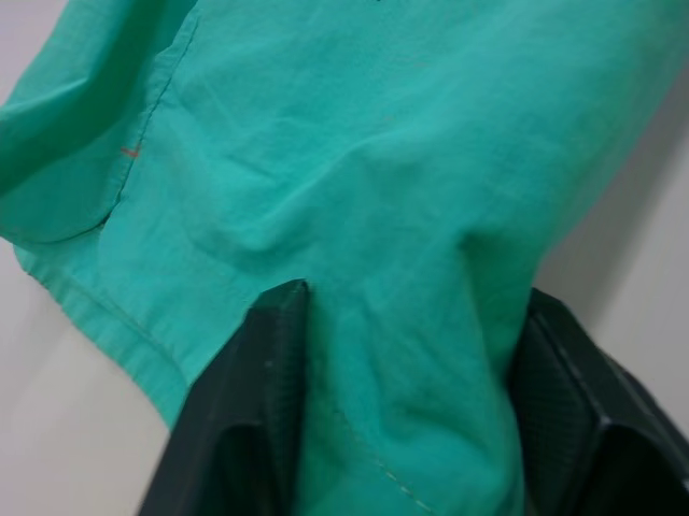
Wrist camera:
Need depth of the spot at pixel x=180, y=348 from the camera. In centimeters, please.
~11.0 cm

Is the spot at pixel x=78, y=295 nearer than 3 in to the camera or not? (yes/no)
no

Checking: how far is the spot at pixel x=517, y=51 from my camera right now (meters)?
~0.075 m

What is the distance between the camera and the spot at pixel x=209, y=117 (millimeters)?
~132 mm

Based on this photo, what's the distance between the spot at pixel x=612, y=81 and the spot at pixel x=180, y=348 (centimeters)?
~11.0 cm

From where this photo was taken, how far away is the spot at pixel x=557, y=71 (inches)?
~2.8 in

